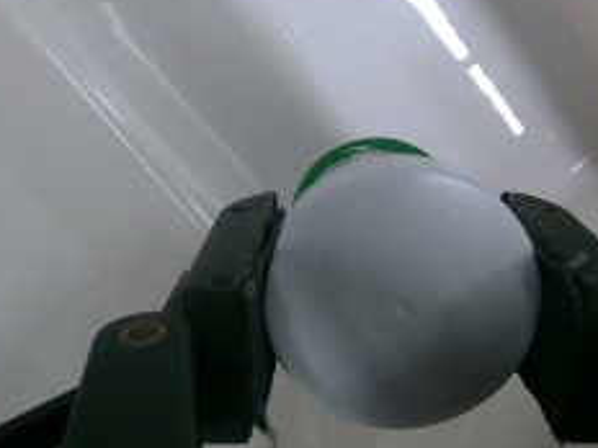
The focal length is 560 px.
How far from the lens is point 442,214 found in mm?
82

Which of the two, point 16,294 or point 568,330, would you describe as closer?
point 568,330

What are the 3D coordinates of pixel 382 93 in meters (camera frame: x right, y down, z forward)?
(0.030, -0.047, 0.198)

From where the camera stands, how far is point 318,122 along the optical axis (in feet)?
0.668

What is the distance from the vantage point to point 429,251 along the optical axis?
0.083 metres

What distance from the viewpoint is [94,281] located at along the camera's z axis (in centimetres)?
16.4

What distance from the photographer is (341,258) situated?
0.084 meters

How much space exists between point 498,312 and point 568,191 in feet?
0.425

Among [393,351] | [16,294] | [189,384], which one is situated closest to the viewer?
[189,384]

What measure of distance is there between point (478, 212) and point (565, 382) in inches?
1.05

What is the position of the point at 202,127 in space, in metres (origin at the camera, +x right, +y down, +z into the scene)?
(-0.035, -0.036, 0.211)

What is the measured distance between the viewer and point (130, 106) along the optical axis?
0.213 metres

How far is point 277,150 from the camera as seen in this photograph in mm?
208

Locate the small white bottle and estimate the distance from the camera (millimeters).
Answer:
[403,305], 84 millimeters

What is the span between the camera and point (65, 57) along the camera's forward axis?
212 mm

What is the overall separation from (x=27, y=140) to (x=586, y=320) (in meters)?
0.167

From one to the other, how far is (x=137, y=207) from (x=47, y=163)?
0.115ft
